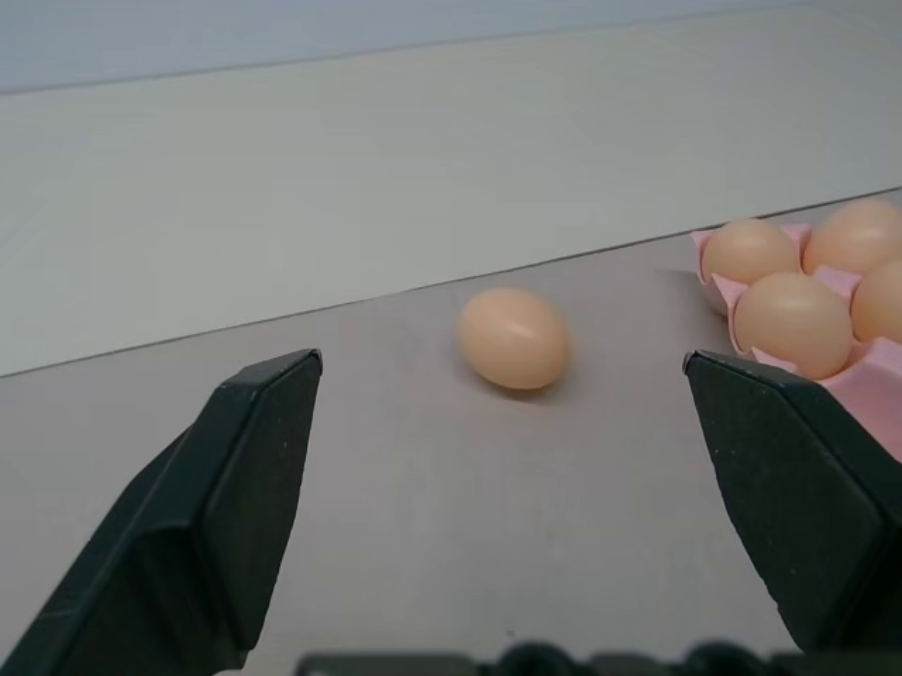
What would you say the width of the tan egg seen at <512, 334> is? A gripper closing on the tan egg seen at <512, 334> needs an opening of about 4.5 centimeters.
